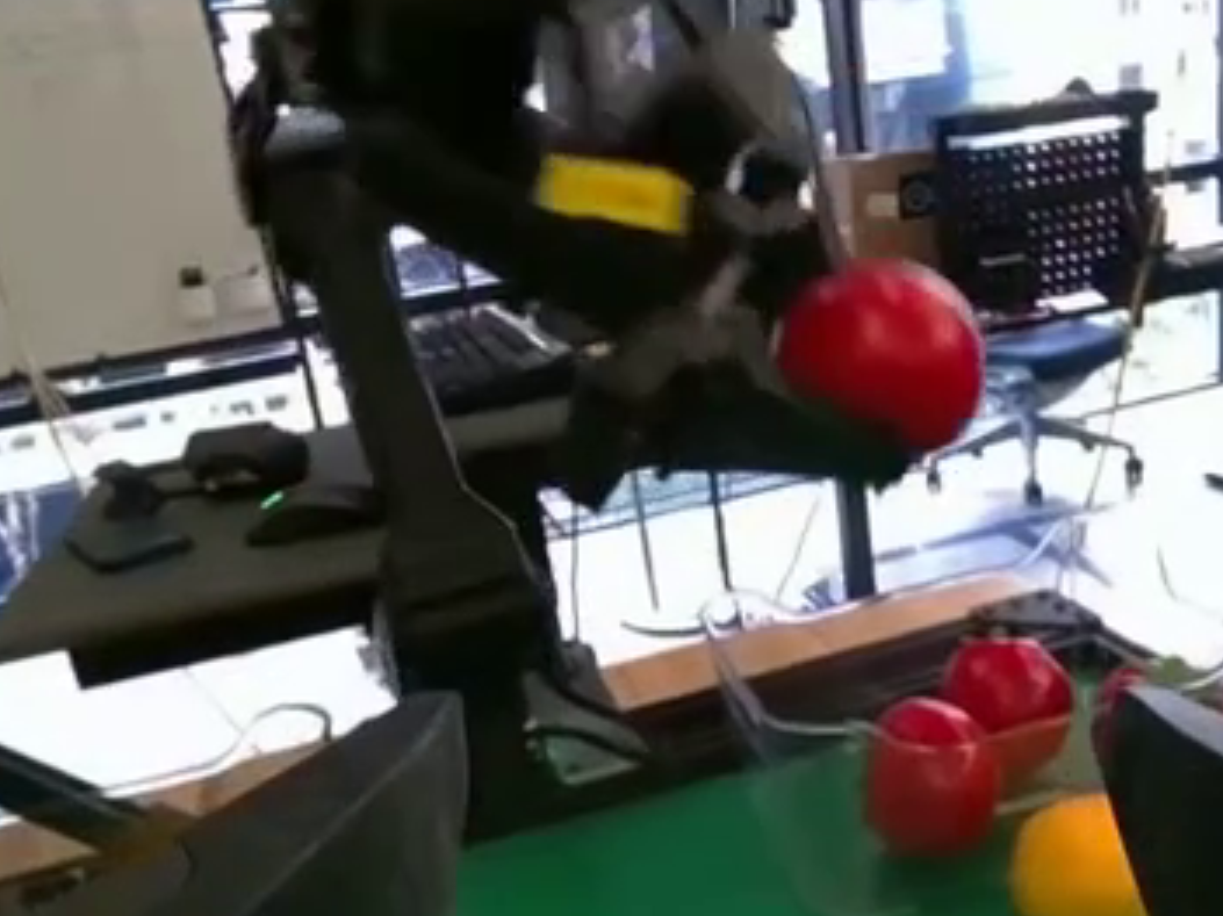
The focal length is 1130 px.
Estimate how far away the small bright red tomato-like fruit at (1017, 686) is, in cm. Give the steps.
True span ≈ 6.3 cm
Edge pixels: (942, 686), (1071, 686)
Span in pixels = 1071 - 942 = 129 px
Depth = focal length * true span / span in pixels = 1130 * 6.3 / 129 = 55.2 cm
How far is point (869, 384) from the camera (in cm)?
34.2
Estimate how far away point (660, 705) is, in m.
0.678
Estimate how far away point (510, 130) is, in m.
0.350
